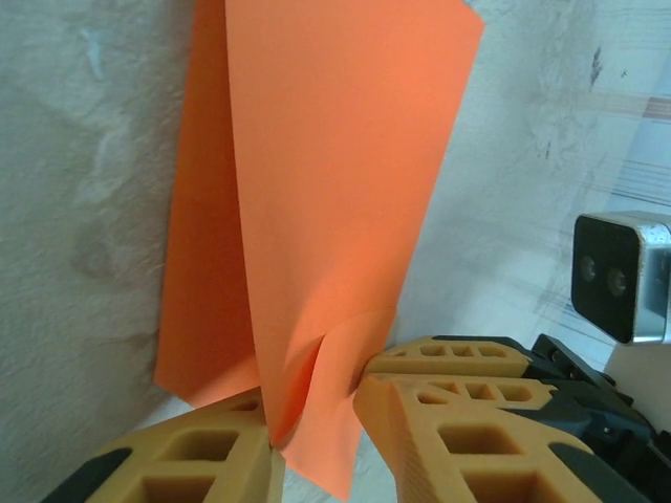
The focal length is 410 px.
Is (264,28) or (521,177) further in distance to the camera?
(521,177)

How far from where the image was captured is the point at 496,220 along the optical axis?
8.61 inches

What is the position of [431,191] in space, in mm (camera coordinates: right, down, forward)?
(37, -21, 150)

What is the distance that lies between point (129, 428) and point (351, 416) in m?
0.096

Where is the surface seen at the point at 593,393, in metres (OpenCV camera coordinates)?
(0.088, 0.049, 0.136)

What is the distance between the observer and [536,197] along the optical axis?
26.3 centimetres

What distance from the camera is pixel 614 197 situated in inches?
22.14

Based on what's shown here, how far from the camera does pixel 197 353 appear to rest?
91 mm

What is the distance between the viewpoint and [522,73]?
0.177 meters

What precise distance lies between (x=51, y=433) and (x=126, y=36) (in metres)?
0.069

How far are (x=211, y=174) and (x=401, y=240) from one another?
0.272ft

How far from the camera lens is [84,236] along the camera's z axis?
0.216 ft

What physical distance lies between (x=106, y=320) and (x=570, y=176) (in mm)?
344

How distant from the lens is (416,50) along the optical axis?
11.4 cm

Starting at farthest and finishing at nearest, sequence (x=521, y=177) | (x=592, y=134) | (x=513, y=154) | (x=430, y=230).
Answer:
1. (x=592, y=134)
2. (x=521, y=177)
3. (x=513, y=154)
4. (x=430, y=230)

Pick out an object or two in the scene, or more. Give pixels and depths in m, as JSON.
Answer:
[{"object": "paper", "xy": [336, 168], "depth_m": 0.105}]

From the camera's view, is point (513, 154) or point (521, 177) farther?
point (521, 177)

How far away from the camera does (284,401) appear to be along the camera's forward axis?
92mm
